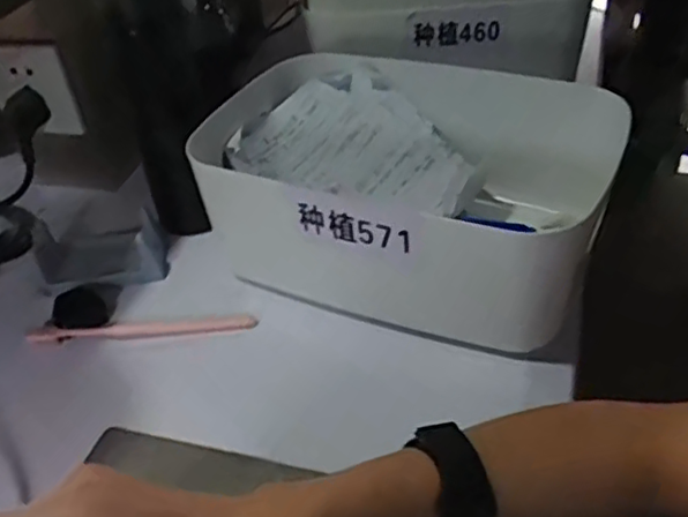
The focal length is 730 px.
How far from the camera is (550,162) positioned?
63.2cm

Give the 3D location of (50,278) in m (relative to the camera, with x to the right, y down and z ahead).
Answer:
(-0.240, 0.016, 0.595)

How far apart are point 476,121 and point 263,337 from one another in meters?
0.272

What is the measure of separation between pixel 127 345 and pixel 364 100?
281 mm

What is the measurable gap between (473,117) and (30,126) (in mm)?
395

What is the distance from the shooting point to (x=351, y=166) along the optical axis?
1.997 feet

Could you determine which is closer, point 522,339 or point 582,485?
point 582,485

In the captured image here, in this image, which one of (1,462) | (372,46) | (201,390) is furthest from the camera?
(372,46)

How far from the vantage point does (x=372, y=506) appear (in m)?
0.335

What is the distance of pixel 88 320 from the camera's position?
0.558 m

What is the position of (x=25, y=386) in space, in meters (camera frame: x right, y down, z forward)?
(-0.229, 0.092, 0.526)

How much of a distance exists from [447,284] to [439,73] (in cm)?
20.1

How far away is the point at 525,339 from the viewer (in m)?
0.501

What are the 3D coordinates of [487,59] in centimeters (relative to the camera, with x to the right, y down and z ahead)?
(13.8, -19.1, 70.1)

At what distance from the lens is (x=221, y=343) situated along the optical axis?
1.797 ft

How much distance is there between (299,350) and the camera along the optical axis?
0.544m

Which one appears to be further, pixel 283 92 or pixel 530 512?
pixel 283 92

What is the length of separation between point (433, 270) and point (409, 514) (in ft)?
0.573

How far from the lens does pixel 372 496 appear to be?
1.098 ft

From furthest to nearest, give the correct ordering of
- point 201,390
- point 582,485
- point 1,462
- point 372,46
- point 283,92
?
point 372,46, point 283,92, point 201,390, point 1,462, point 582,485

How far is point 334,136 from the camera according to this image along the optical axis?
625mm

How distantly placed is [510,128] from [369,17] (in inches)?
6.49

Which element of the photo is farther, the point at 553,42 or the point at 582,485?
the point at 553,42
